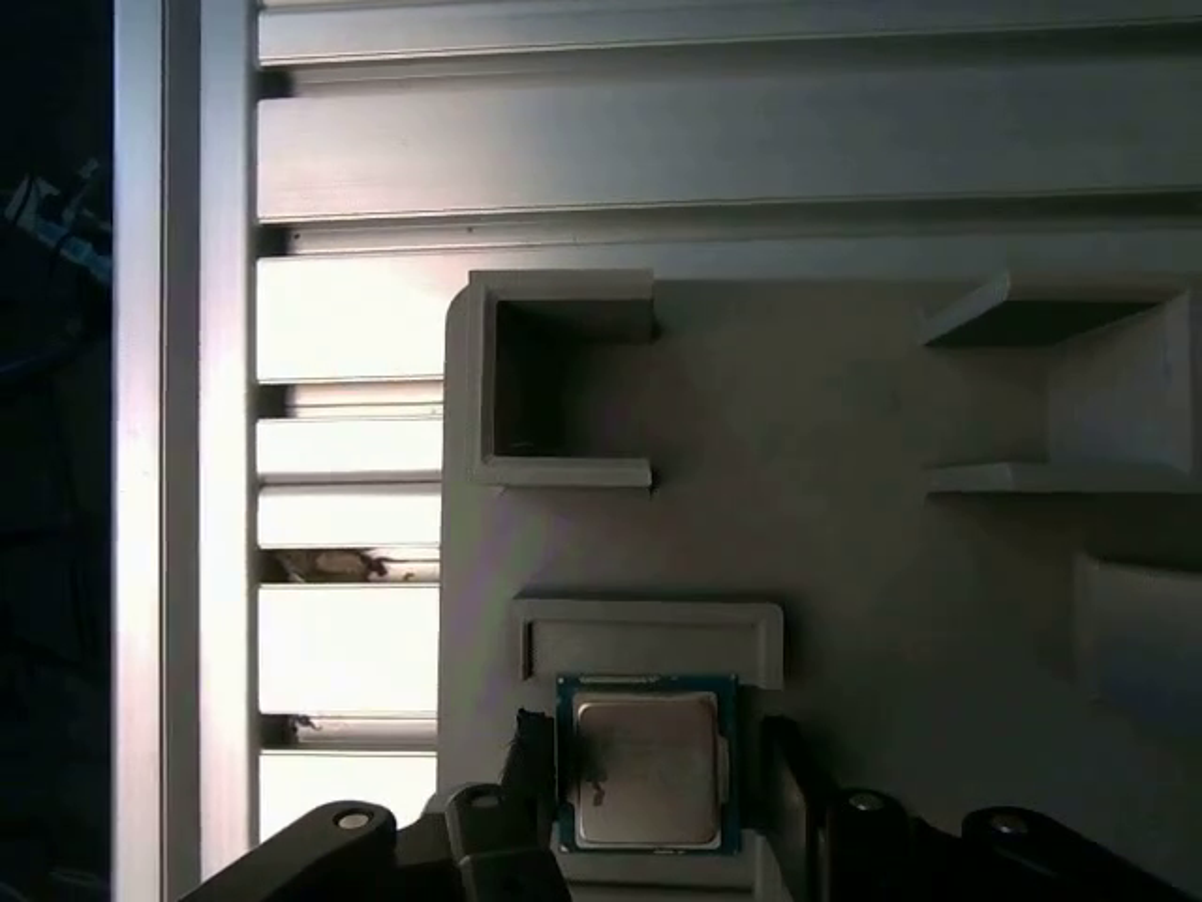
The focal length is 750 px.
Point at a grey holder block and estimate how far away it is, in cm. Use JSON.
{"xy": [570, 637], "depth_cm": 15.9}
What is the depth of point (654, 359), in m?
0.168
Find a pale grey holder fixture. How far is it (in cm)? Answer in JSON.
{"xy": [528, 318], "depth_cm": 14.8}
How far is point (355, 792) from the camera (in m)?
0.177
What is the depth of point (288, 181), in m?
0.181
